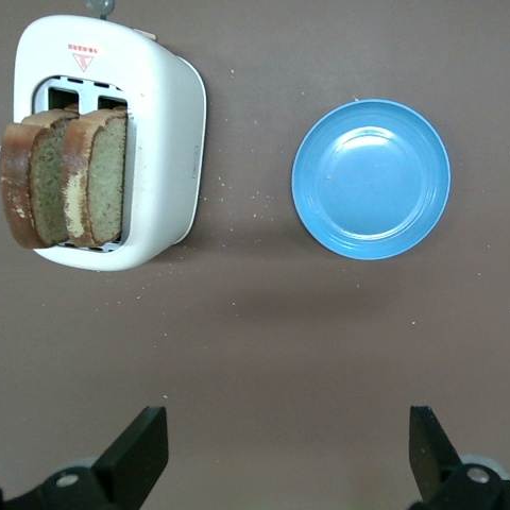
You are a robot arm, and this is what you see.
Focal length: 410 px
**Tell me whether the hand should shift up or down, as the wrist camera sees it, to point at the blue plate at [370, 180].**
Needs to go up.

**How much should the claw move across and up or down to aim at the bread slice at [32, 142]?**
Jog 196mm to the left and 135mm up.

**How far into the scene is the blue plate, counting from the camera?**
About 532mm.

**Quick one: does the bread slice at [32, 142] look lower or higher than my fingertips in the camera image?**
The bread slice at [32, 142] is higher in the camera image.

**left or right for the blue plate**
Pretty sure it's right.

